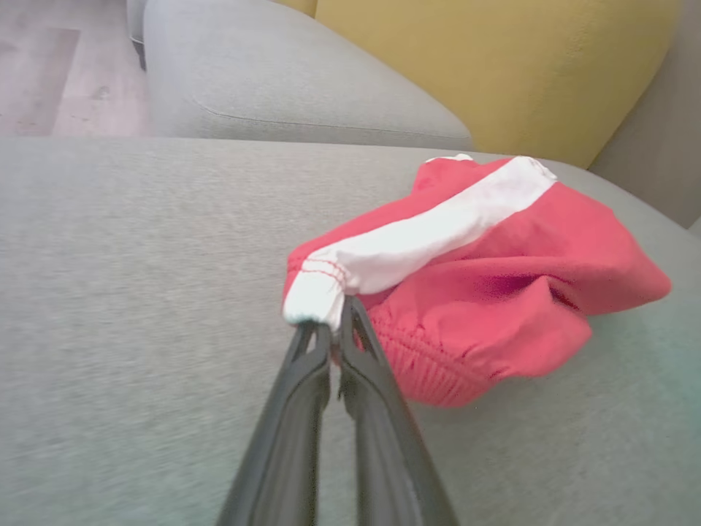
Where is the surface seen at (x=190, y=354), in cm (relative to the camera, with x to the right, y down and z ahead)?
(-7.2, 4.1, 15.6)

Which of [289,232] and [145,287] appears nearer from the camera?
[145,287]

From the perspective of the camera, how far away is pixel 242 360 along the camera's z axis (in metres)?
0.161

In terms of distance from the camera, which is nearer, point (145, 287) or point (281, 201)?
point (145, 287)

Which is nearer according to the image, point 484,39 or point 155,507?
point 155,507

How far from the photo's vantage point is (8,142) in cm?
24.2

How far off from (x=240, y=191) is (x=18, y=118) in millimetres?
1149

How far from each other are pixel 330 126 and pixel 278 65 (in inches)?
6.54

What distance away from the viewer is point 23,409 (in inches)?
4.74

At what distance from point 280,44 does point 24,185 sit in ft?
2.107

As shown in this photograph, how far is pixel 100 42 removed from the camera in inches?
62.57

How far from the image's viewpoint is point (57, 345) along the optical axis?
141mm

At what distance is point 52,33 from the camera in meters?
1.527

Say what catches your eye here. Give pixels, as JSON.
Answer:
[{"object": "garment", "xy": [485, 277]}]

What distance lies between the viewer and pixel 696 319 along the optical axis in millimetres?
340

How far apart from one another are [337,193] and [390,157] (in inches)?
5.01

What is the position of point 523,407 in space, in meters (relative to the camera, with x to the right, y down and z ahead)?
(0.094, 0.079, 0.194)

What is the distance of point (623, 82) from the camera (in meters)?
0.713
